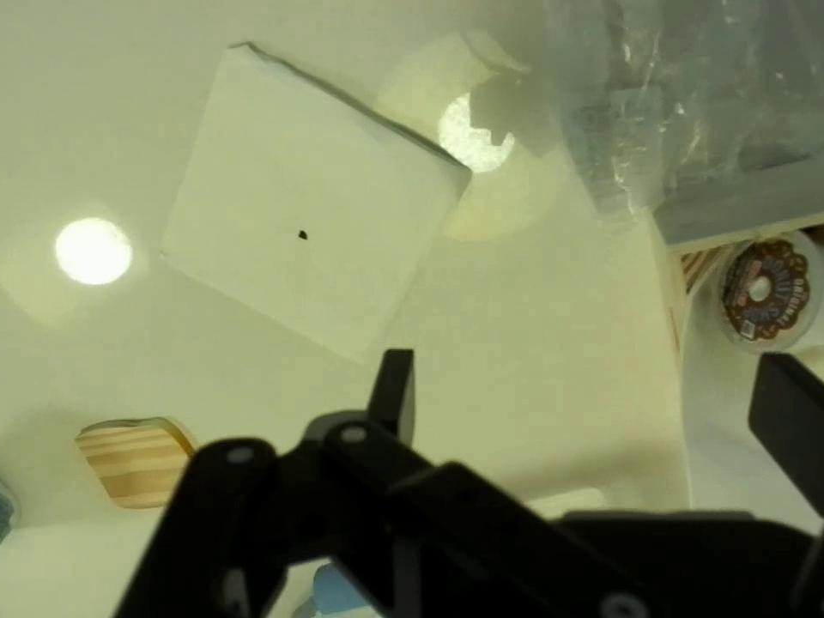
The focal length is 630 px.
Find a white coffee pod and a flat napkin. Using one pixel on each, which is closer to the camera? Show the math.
White coffee pod: pixel (768, 292), depth ≈ 23.2 cm
Flat napkin: pixel (313, 197), depth ≈ 30.4 cm
Compare the depths: 23.2 < 30.4
Answer: white coffee pod
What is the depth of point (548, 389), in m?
0.343
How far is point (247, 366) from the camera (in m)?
0.359
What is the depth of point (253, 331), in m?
0.347
